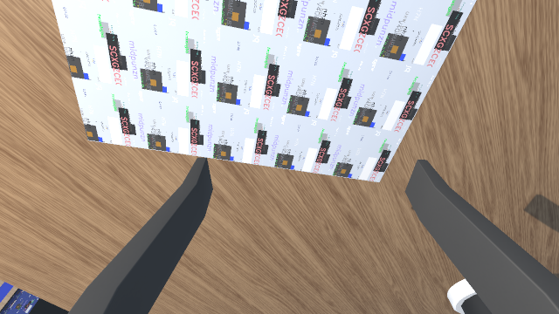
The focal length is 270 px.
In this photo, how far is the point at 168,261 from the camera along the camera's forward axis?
10.8 centimetres

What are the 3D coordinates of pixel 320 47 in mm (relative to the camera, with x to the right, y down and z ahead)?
(32, -86, 214)

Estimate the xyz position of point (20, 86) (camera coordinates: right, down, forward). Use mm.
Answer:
(-218, -59, 230)

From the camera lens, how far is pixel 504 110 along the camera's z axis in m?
0.247

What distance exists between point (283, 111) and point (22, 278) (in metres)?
0.465

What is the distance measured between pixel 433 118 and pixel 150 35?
25.0 centimetres

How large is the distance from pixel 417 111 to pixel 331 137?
0.260ft

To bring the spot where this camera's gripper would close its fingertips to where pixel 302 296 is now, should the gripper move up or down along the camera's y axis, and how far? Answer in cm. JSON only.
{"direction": "down", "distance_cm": 21.3}

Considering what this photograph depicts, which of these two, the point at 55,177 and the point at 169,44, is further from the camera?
the point at 55,177

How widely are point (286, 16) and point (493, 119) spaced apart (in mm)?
212

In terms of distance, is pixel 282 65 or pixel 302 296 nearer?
pixel 282 65

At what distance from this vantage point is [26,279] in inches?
15.82

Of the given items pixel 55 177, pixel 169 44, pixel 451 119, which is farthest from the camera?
pixel 55 177

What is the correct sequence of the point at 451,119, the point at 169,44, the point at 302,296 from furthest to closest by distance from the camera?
the point at 302,296 → the point at 451,119 → the point at 169,44

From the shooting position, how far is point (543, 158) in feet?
0.918

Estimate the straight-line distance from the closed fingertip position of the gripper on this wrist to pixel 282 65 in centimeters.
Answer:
11.6

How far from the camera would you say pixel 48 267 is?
0.384 meters

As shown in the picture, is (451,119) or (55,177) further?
(55,177)

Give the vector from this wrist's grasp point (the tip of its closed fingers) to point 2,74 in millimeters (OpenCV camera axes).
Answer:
(-244, -77, 81)

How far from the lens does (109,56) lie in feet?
0.709

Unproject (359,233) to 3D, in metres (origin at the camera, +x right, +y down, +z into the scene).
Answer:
(0.101, 0.097, 0.347)

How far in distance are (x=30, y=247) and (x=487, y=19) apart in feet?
1.808

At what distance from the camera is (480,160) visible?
0.920ft

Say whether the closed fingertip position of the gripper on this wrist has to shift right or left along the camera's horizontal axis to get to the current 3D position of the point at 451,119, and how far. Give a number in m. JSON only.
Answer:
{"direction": "right", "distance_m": 0.142}

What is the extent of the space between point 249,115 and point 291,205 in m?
0.123

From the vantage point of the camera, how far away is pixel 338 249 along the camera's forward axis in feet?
1.200

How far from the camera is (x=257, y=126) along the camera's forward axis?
0.255m
